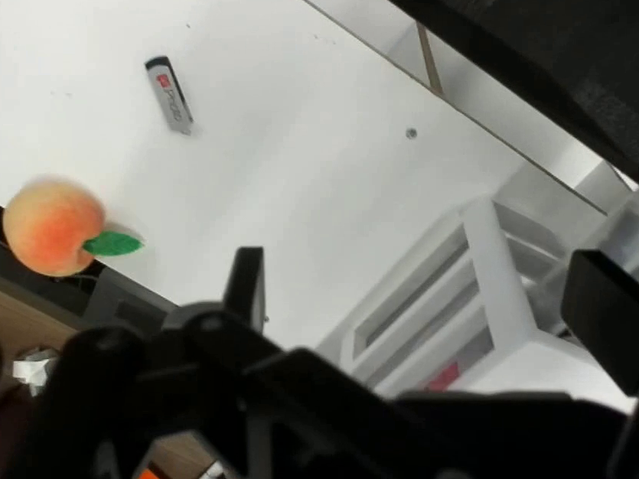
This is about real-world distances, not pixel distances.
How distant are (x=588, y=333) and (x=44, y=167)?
0.449m

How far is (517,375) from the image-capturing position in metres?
0.307

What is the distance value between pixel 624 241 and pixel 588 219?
0.140m

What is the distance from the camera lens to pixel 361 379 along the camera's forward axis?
44.0 centimetres

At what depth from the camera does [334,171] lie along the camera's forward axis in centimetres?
44.3

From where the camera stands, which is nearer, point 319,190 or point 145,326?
point 319,190

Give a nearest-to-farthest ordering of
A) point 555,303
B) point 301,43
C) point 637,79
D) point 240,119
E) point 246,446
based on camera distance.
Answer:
point 246,446 < point 555,303 < point 301,43 < point 240,119 < point 637,79

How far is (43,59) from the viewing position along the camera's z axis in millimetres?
422

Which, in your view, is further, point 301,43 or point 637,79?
point 637,79

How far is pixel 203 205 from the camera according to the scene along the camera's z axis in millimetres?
471

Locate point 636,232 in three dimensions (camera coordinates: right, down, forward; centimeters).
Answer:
(17.2, -0.4, 30.8)

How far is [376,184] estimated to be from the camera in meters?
0.445

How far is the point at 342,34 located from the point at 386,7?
29.7 cm

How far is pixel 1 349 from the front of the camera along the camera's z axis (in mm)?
695

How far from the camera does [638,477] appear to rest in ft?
0.228

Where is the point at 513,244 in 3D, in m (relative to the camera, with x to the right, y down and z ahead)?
(0.133, 0.003, 0.387)

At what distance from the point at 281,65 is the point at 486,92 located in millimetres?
375

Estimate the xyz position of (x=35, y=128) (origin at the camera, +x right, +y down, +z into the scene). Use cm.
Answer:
(-23.0, -9.0, 45.2)

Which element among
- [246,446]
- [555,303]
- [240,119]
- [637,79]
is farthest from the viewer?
[637,79]

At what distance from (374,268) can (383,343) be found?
3.00 inches

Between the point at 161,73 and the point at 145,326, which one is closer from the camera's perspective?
the point at 161,73

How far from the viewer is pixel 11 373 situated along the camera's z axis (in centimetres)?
70.7

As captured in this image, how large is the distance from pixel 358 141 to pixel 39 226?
251 millimetres
